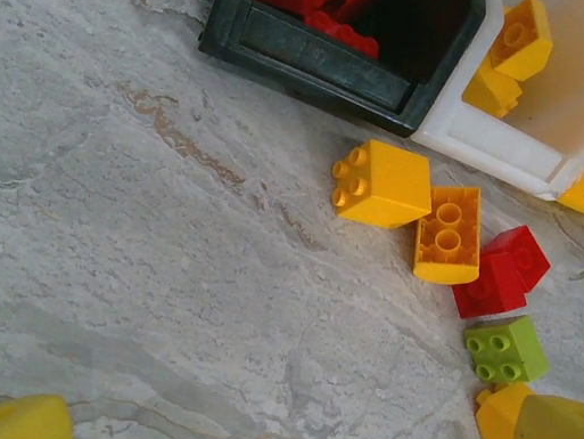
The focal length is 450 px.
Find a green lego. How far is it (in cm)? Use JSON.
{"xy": [504, 350], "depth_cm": 23.8}
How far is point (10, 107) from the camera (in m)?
0.18
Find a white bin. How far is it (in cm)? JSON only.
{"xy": [509, 161], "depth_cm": 26.5}
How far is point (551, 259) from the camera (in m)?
0.32
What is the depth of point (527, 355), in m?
0.23
